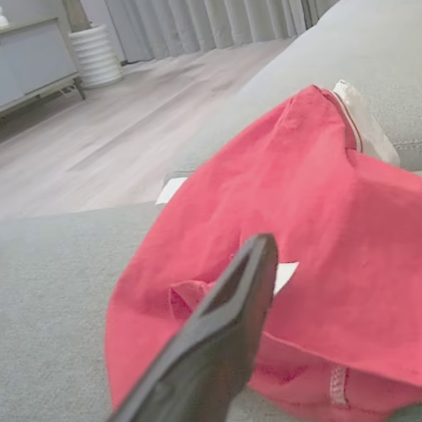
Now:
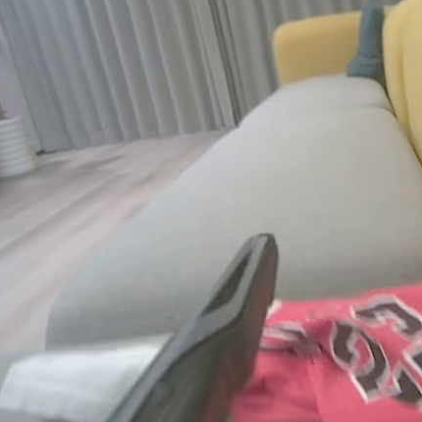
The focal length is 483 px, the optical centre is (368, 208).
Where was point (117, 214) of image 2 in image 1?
[201, 116]
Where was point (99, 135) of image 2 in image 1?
[177, 45]
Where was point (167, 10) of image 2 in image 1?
out of view
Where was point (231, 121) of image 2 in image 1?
[302, 27]
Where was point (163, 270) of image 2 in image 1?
hidden
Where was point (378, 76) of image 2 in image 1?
out of view
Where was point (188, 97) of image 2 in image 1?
[261, 4]
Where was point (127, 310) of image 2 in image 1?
hidden
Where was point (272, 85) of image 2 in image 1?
out of view
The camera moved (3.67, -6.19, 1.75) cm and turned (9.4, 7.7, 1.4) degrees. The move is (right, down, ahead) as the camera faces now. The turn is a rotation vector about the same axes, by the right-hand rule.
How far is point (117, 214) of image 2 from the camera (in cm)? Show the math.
In image 1: (201, 116)
Lens distortion: small
With the camera's turn undone = (201, 116) rotated by (-9.4, -7.7, -1.4) degrees = (127, 199)
Shift in y = 199 - 214 = -15 px
Pixels from centre = 199 - 208 = -9 px
Depth = (focal length * move down - pixels from centre * move ahead) / shift = (483 * (-6.19) - (-9) * 1.75) / (-15) = (-2989.77 - (-15.75)) / (-15) = -2974.02 / (-15) = 198.3 cm
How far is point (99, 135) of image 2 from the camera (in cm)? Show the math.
In image 1: (177, 45)
Lens distortion: small
With the camera's turn undone = (177, 45) rotated by (-9.4, -7.7, -1.4) degrees = (104, 127)
Shift in y = 127 - 135 = -8 px, too small to triangulate
Depth by eye: about 376.4 cm
